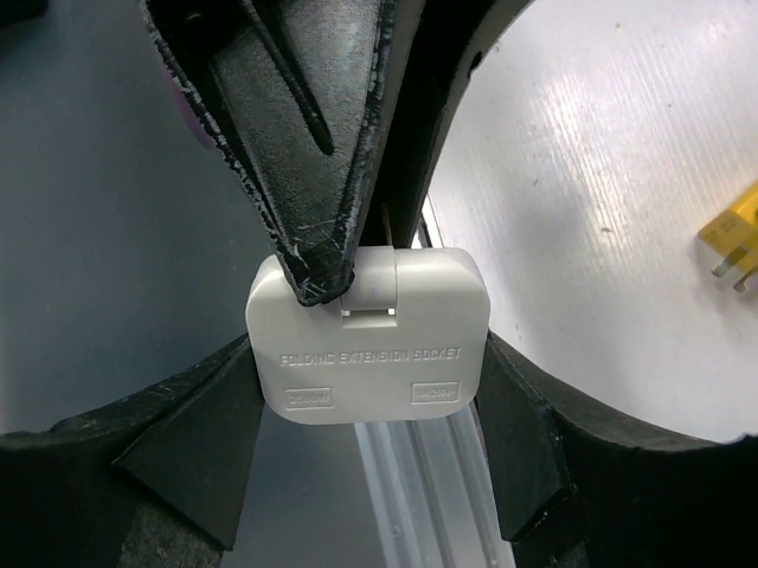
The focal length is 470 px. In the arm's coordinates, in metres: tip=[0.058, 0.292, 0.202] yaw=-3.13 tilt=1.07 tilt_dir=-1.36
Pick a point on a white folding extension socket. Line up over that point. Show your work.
White folding extension socket: at (391, 352)
Where the gripper would land: (371, 339)
Gap right in the picture: about 0.014 m
Gap up in the picture: about -0.004 m
Picture right, in the arm's axes = (cos(yaw), sin(yaw)) = (cos(-3.13), sin(-3.13)) = (-1.000, -0.012)
Picture up, in the arm's axes = (-sin(yaw), cos(yaw)) = (0.012, -1.000)
Move = gap right * picture right + gap up * picture up = 0.014 * (-1.000, -0.012) + (-0.004) * (0.012, -1.000) = (-0.014, 0.004) m
Target = tip + move = (0.058, 0.292) + (-0.014, 0.004) = (0.044, 0.296) m
Distance to move = sqrt((-0.014)^2 + 0.004^2) = 0.015 m
Lined up before moving (within 0.02 m)? 0.015 < 0.02, so yes
